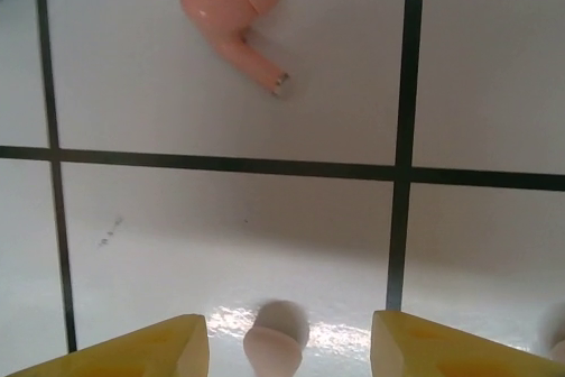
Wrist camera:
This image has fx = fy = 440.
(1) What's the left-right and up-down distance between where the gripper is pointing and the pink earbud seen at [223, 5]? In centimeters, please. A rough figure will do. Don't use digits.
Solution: Left by one centimetre, up by six centimetres.
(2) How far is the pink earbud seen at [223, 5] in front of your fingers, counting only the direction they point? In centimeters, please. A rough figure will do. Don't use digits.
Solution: Four centimetres.
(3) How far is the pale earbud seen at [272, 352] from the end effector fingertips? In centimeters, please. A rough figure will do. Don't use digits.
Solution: Three centimetres.
